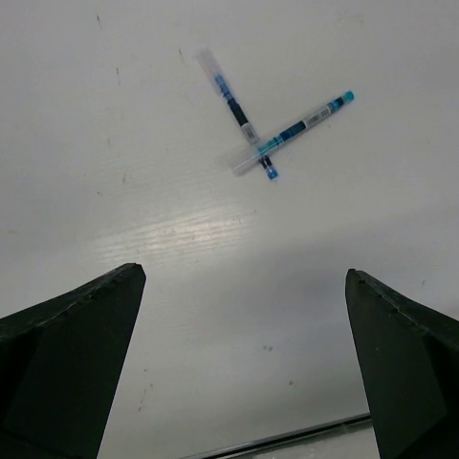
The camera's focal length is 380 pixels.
Input: Work out how far the gripper fingertips are from the blue pen at (250, 157). [cm] Reply in plain English.
Output: It measures 23.1 cm.
